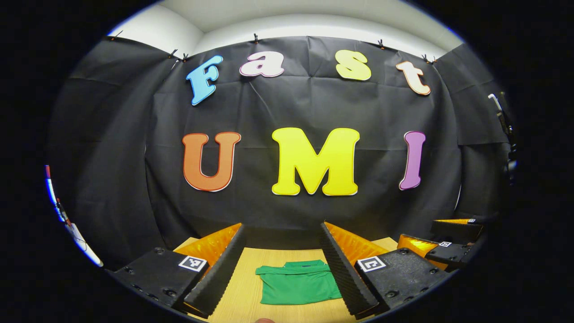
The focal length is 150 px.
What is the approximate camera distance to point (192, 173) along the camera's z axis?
0.514 metres

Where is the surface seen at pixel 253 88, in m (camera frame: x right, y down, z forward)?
(-0.136, -0.349, 0.504)

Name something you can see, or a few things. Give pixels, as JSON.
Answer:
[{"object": "green shirt", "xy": [298, 287]}, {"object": "wooden table", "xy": [242, 291]}]

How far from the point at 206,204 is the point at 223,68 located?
0.720m

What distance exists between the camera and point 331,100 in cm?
50.0

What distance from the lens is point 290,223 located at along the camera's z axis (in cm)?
51.2

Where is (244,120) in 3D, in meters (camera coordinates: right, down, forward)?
(-0.159, -0.184, 0.512)

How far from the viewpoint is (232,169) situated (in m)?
0.513

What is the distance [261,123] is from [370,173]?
0.480 meters

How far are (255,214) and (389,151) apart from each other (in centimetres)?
63.1

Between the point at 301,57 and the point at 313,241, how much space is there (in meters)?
0.932

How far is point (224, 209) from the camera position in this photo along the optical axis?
515 mm

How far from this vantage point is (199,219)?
52.0 cm

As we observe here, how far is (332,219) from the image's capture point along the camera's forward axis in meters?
0.509

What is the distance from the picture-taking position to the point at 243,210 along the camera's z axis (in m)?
0.514
